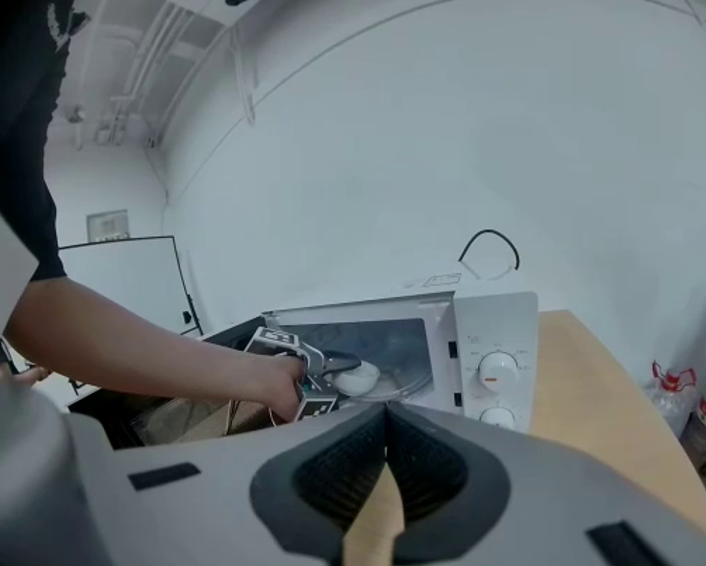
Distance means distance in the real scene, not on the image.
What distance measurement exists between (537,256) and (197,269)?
2.297 metres

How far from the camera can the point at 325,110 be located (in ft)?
2.639

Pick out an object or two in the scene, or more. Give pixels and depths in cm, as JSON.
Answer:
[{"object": "microwave", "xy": [497, 335], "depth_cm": 16.5}, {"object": "bowl", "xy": [353, 378], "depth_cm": 33.8}]

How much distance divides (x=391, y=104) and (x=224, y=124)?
1.236m

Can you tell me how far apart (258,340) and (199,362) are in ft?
0.278

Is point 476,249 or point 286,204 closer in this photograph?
point 476,249

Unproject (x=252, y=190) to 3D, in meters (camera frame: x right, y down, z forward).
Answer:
(-0.575, -0.516, 1.131)

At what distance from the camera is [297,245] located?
3.360 ft

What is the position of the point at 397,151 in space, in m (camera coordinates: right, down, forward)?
(0.145, -0.477, 0.691)

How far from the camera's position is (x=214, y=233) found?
144.2cm

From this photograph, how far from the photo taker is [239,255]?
1.306m

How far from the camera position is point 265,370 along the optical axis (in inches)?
9.03

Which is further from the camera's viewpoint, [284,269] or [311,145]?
[284,269]

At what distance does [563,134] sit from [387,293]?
77.4cm

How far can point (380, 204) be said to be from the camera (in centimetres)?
76.9

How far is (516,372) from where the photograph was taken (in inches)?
5.99

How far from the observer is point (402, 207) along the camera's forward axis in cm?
72.6
